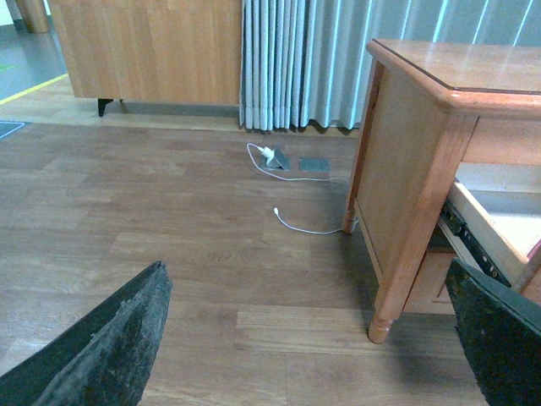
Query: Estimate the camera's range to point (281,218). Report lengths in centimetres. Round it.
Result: 107 cm
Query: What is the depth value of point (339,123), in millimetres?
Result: 1769 mm
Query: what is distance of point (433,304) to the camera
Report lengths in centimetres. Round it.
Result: 61 cm
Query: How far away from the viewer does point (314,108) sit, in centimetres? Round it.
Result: 171 cm
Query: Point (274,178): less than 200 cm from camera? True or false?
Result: true
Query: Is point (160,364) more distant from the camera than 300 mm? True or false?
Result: true
